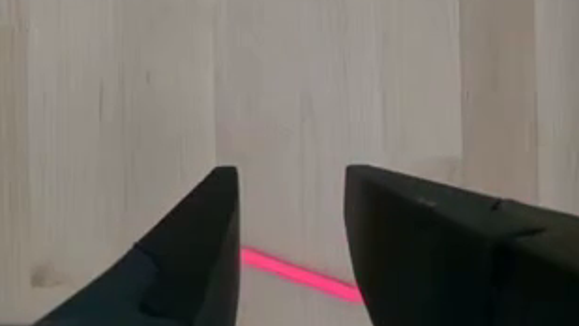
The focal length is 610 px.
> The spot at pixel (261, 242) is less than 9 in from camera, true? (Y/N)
N
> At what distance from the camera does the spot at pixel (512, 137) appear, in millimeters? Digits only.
368
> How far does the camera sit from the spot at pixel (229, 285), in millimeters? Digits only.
92
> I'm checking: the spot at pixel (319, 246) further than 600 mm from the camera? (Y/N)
N
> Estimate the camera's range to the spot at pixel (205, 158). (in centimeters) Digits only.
32.1
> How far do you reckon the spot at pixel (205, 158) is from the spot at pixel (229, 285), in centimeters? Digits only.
23.3
